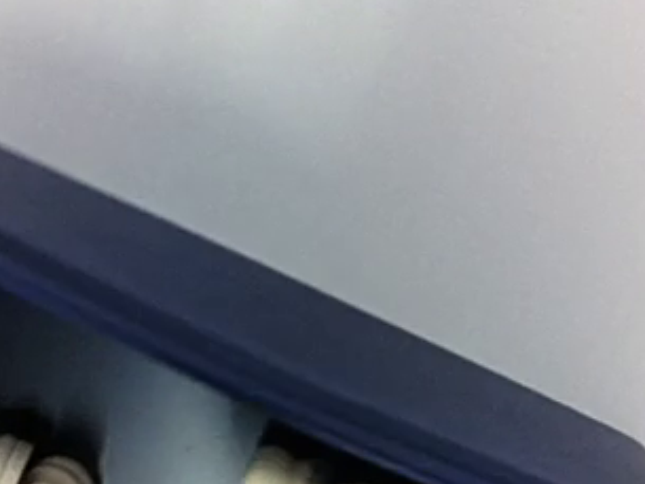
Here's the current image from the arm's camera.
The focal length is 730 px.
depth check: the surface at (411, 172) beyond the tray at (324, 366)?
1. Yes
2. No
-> 1
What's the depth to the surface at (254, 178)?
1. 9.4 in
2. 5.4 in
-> 2
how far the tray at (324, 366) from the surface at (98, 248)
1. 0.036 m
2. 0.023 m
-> 1
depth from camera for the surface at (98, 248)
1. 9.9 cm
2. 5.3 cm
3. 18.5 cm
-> 1
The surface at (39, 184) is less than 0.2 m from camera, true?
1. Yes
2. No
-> 1
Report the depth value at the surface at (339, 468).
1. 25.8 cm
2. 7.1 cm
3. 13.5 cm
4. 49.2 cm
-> 3
